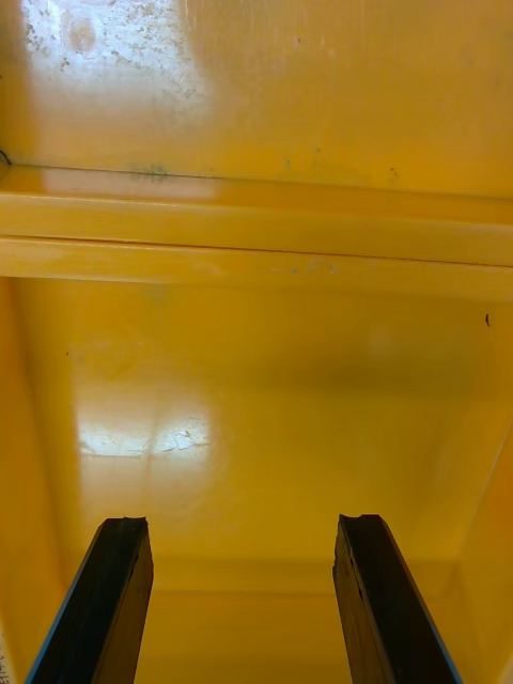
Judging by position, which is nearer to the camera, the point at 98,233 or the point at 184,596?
the point at 98,233

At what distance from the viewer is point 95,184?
0.183 meters

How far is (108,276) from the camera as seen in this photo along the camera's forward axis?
0.159 m

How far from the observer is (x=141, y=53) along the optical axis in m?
0.183

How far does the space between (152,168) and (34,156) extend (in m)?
0.056

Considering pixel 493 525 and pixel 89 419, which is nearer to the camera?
pixel 89 419

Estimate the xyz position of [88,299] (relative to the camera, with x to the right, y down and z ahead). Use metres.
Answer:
(-0.086, -0.017, 0.228)

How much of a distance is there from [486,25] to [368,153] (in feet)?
0.228

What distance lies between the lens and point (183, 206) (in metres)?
0.149

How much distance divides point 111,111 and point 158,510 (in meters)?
0.246

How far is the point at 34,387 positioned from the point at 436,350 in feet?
0.783

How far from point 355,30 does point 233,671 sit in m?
0.392

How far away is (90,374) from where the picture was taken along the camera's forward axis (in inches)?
9.71

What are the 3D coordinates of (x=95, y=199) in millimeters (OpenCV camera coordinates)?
(-53, -47, 148)

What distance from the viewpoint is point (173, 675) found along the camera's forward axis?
0.291 metres

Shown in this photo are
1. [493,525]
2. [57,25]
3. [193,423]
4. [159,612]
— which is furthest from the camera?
[159,612]

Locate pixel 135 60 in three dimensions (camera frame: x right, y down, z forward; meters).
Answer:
(-0.049, -0.120, 0.184)

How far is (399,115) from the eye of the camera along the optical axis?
195 millimetres

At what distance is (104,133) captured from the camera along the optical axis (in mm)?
196

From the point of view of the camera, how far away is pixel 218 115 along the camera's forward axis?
0.194 metres

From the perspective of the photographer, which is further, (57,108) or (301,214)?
(57,108)

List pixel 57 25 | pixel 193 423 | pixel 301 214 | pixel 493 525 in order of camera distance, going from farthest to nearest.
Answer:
pixel 493 525 > pixel 193 423 > pixel 57 25 > pixel 301 214

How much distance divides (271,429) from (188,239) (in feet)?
0.494
